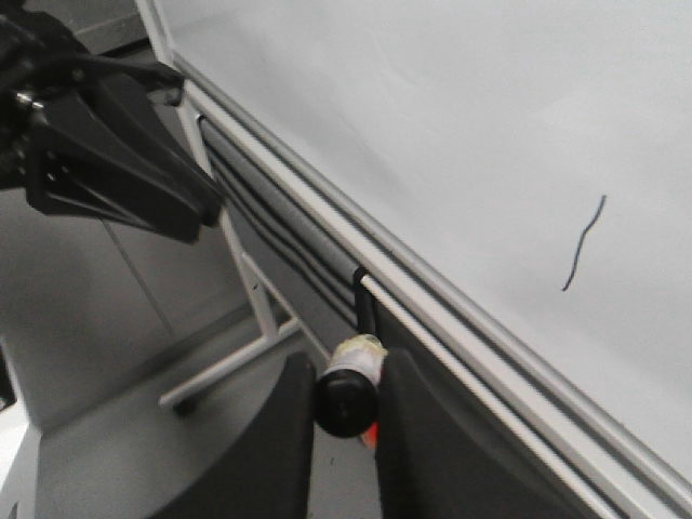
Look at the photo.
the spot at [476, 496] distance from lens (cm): 6.4
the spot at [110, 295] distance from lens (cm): 109.6
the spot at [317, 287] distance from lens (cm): 65.7
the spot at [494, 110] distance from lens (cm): 26.5
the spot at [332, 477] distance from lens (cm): 113.2
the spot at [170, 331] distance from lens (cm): 125.0
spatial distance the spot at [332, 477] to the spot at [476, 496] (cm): 116.3
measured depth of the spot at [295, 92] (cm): 44.7
